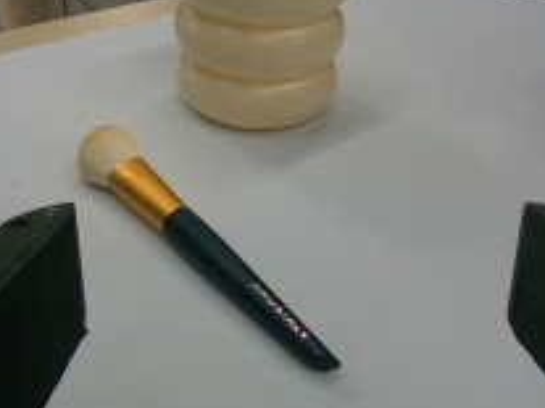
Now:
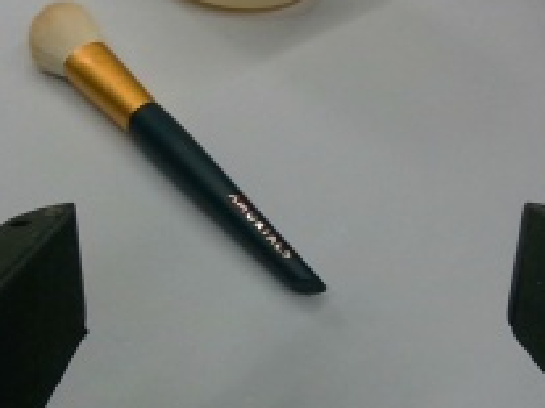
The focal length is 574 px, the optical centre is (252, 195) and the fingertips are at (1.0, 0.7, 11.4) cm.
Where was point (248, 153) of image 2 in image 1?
[268, 250]
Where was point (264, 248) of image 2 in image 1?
[283, 329]
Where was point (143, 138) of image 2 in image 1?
[175, 237]
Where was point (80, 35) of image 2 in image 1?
[121, 152]
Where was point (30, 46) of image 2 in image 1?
[79, 162]
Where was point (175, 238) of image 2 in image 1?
[203, 322]
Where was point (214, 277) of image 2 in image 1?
[238, 356]
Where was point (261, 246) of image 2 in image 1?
[281, 327]
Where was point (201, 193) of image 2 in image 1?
[226, 283]
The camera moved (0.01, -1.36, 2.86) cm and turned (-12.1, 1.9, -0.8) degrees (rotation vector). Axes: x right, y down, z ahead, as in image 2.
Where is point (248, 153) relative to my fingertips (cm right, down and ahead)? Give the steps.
Match in image 1: (268, 250)
Lens distortion: small
With the camera's turn undone = (268, 250) rotated by (12.1, -1.9, 0.8) degrees = (249, 128)
Shift in y = 128 - 153 = -25 px
Pixels from centre = 128 - 195 = -67 px
Depth = (focal length * move down - pixels from centre * move ahead) / shift = (574 * (-1.36) - (-67) * 2.86) / (-25) = (-780.64 - (-191.62)) / (-25) = -589.02 / (-25) = 23.6 cm
Right of the camera = (x - centre x) * depth / focal length = (248 - 252) * 23.6 / 574 = -0.2 cm
Down from the camera = (y - centre y) * depth / focal length = (153 - 195) * 23.6 / 574 = -1.7 cm
From the fingertips = (right, down, depth) - fingertips = (-0.2, -1.7, 23.6) - (1.0, 0.7, 11.4) = (-1.2, -2.4, 12.2) cm
Would the fingertips close on that exact spot? no
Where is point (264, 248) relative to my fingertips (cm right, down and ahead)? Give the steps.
Match in image 1: (283, 329)
Lens distortion: small
With the camera's turn undone = (283, 329) rotated by (12.1, -1.9, 0.8) degrees = (262, 206)
Shift in y = 206 - 248 = -42 px
Pixels from centre = 206 - 195 = 11 px
Depth = (focal length * move down - pixels from centre * move ahead) / shift = (574 * (-1.36) - 11 * 2.86) / (-42) = (-780.64 - 31.46) / (-42) = -812.1 / (-42) = 19.3 cm
Right of the camera = (x - centre x) * depth / focal length = (264 - 252) * 19.3 / 574 = 0.4 cm
Down from the camera = (y - centre y) * depth / focal length = (248 - 195) * 19.3 / 574 = 1.8 cm
From the fingertips = (right, down, depth) - fingertips = (0.4, 1.8, 19.3) - (1.0, 0.7, 11.4) = (-0.6, 1.1, 7.9) cm
Would the fingertips close on that exact spot? no
